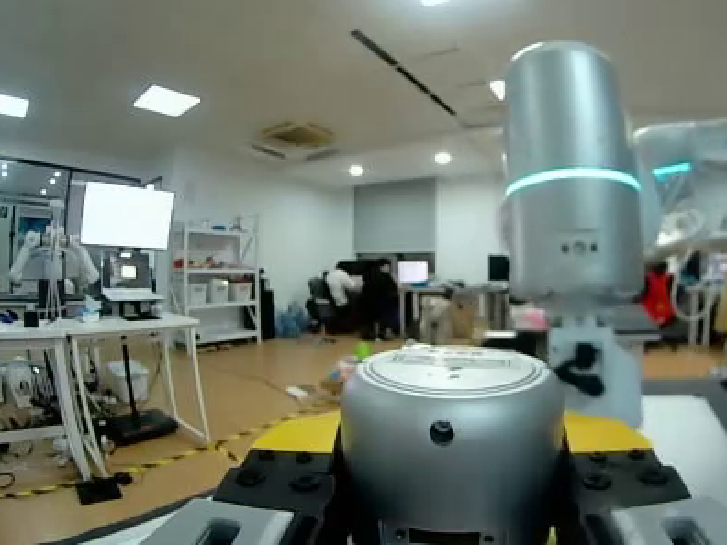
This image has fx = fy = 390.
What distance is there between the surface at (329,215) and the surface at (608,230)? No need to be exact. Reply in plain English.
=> The distance separating the surface at (329,215) and the surface at (608,230) is roughly 6.0 m.
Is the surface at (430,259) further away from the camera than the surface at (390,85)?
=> yes
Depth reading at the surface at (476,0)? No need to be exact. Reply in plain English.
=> The depth of the surface at (476,0) is 1.9 m.
